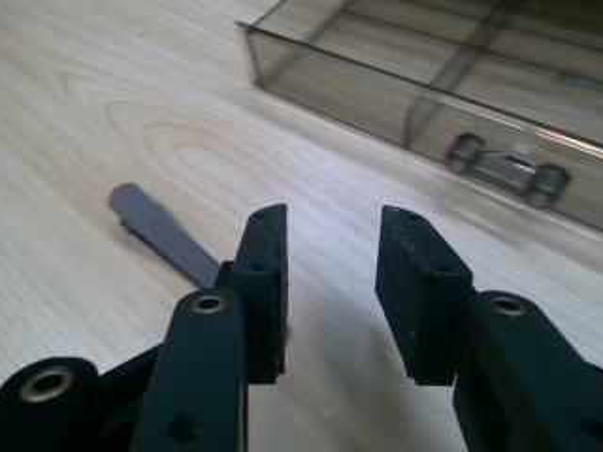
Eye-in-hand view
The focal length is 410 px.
### Need depth of the small metal handle @ (507, 170) from the camera.
4.9 in

### Could you estimate how much farther point (38, 132) is from the camera than point (479, 119)?
2.6 in

### How much extra distance from the camera does point (125, 93) have compared with point (14, 225)?
1.6 in

### Is point (343, 144) nearer to the camera than point (63, 434), or the other way round?
point (63, 434)

